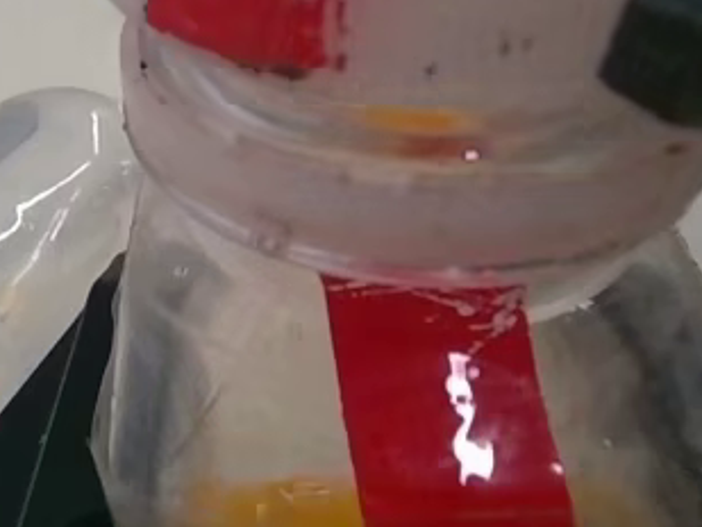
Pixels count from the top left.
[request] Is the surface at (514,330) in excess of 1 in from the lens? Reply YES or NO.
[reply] YES
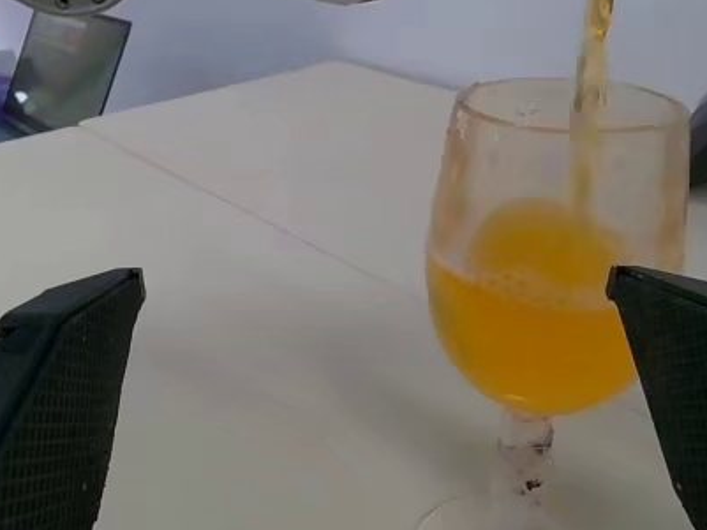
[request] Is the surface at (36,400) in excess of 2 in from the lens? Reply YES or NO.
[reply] YES
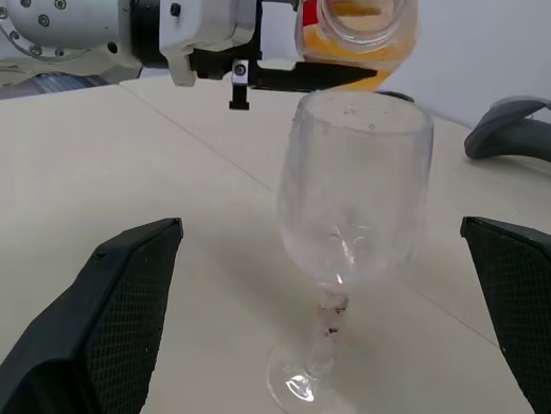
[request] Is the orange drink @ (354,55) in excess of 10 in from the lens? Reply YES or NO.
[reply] NO
